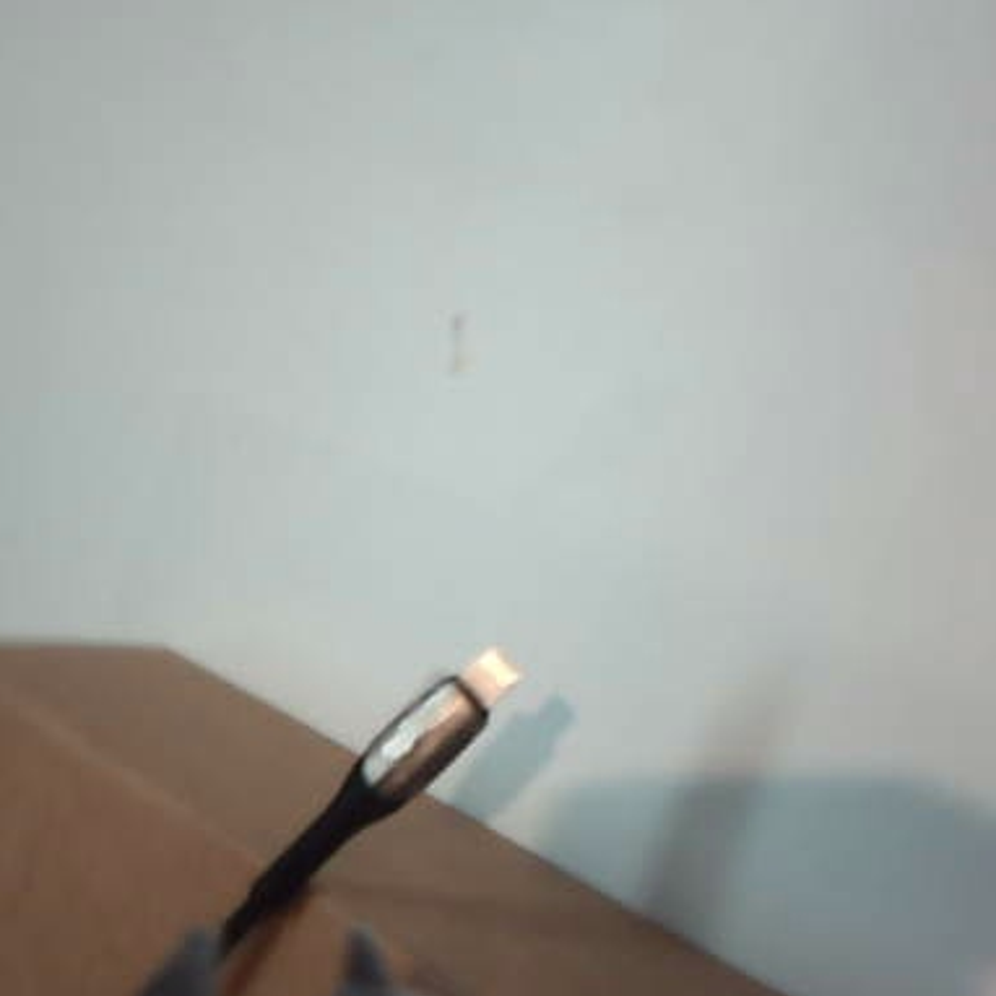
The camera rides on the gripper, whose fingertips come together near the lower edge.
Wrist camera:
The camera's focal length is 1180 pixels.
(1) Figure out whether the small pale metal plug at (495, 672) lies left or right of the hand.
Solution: right
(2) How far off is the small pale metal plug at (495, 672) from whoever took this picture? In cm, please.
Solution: 18.2 centimetres
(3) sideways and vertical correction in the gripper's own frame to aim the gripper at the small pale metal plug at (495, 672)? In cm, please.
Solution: 2.4 centimetres to the right and 3.2 centimetres down
